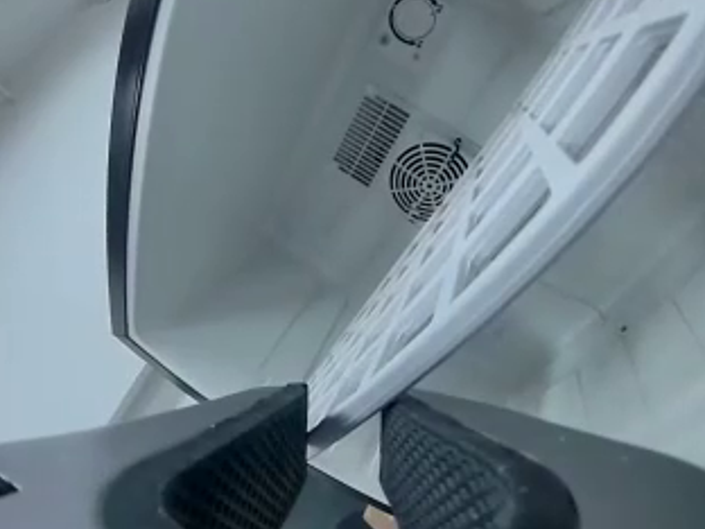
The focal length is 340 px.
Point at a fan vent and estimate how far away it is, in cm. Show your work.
Location: (425, 177)
Endpoints: (398, 202), (460, 140)
Span in the image = sqrt((460 - 398)**2 + (202 - 140)**2) = 88 px
True span ~ 8.7 cm
Depth = focal length * true span / span in the image = 340 * 8.7 / 88 = 33.6 cm
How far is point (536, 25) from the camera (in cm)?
23.4
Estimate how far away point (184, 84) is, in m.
0.152
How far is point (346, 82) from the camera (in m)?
0.317
